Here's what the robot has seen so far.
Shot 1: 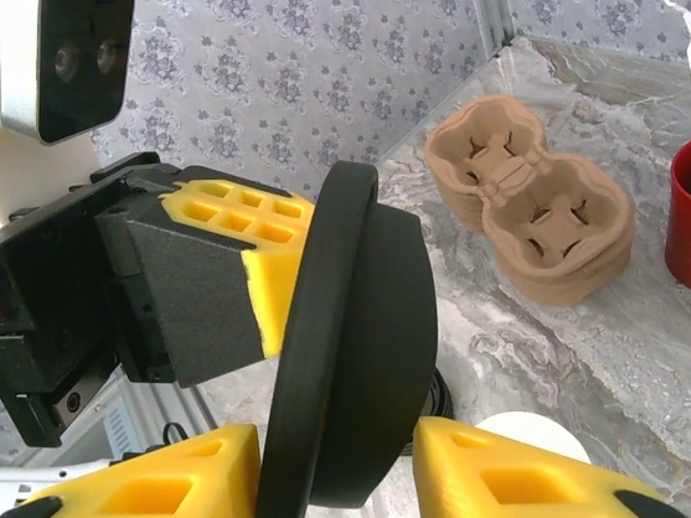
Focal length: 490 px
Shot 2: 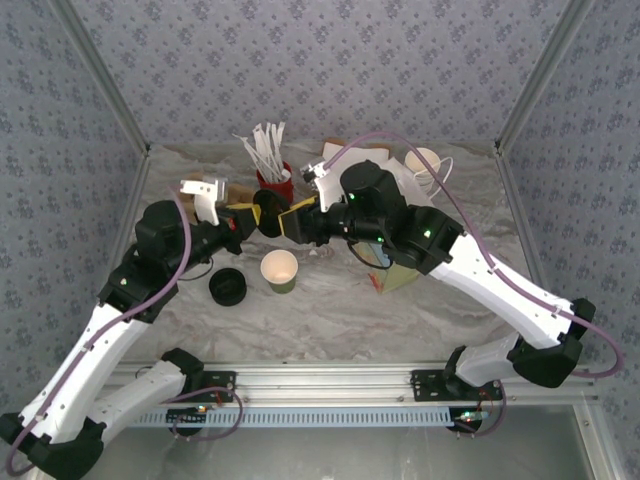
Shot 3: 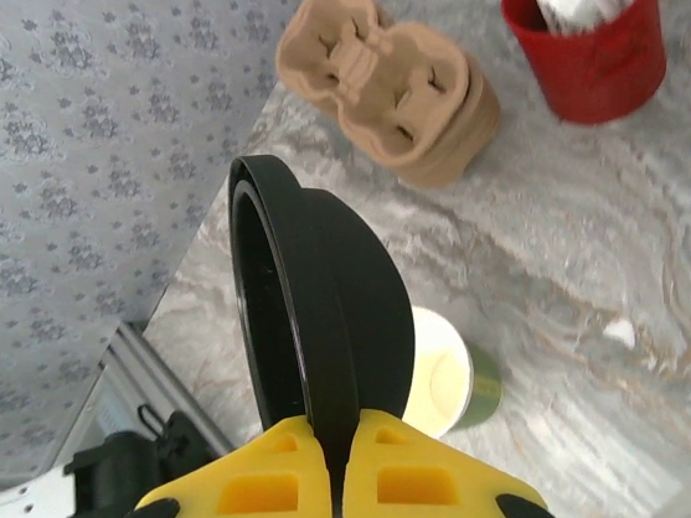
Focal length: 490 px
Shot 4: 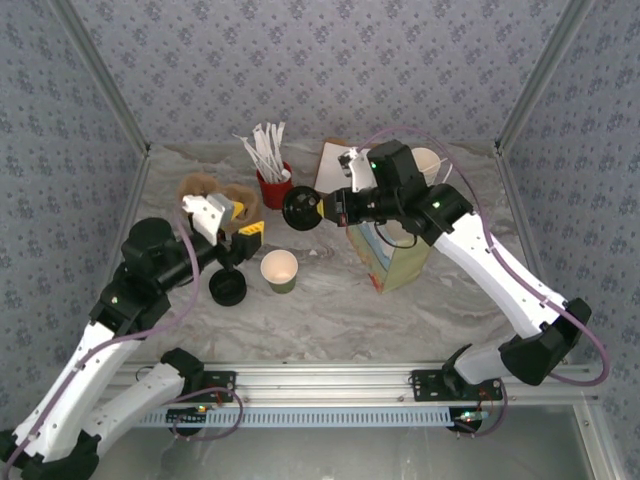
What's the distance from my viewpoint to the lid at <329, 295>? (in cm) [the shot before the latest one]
Around 8.8 cm
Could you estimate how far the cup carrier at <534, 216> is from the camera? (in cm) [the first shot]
Around 46.5 cm
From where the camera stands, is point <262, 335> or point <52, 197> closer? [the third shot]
Point <262, 335>
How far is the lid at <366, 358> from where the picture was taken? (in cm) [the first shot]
Around 8.8 cm
